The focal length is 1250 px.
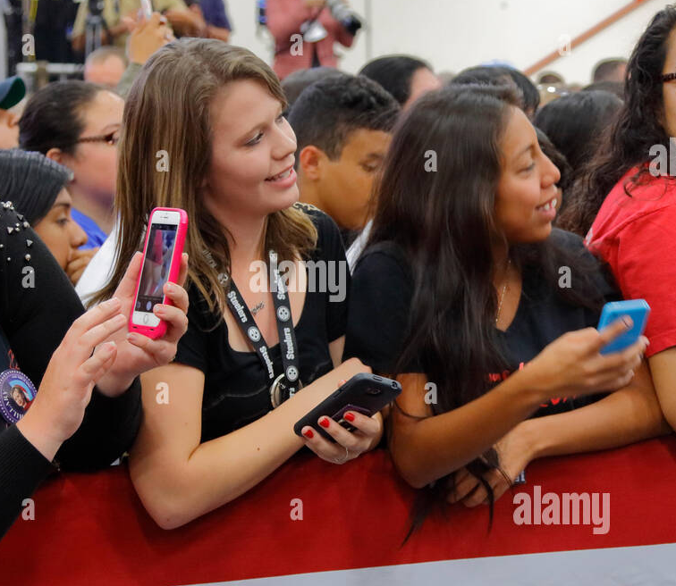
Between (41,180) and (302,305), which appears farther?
(41,180)

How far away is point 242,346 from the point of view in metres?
1.81

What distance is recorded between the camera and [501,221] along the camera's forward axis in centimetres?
190

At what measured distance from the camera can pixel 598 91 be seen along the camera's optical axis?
11.0 feet

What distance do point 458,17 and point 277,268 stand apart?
10012 mm

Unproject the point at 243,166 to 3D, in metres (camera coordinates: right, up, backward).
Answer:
(-0.14, 0.19, -1.84)

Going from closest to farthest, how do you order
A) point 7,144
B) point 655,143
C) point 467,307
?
point 467,307, point 655,143, point 7,144

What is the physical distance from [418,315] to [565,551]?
42cm

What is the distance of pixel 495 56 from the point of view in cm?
1172

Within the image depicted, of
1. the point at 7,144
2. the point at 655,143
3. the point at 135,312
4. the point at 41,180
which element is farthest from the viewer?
the point at 7,144

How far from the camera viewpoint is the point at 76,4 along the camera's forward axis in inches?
260

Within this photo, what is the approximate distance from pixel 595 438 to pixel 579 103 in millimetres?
1558

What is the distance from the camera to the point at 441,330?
5.93 feet

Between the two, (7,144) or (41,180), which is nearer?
(41,180)

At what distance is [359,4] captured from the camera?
1092cm

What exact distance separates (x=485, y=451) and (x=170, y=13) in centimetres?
406

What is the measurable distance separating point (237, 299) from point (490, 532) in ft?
1.66

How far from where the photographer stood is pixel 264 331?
1.86 meters

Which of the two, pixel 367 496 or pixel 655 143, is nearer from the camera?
pixel 367 496

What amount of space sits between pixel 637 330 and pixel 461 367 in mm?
301

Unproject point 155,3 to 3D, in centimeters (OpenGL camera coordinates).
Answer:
(-88, 139, -601)

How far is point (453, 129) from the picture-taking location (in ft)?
6.26

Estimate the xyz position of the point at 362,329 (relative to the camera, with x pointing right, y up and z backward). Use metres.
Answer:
(0.04, -0.05, -1.85)
